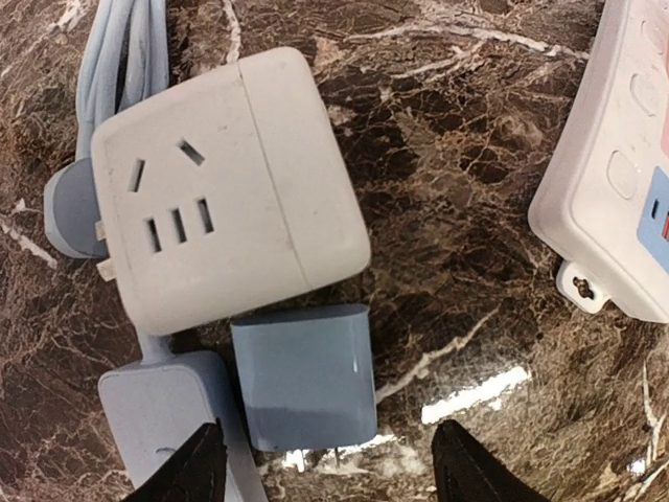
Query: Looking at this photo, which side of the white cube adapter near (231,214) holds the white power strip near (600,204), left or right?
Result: right
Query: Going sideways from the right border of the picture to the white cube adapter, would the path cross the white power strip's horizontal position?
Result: yes
